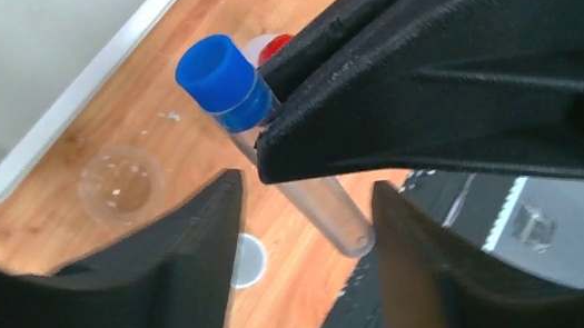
How far am I from the test tube at (x=214, y=75), measured at the fingertips?
a. 7.3 centimeters
b. 4.6 centimeters
c. 18.6 centimeters
d. 11.7 centimeters
a
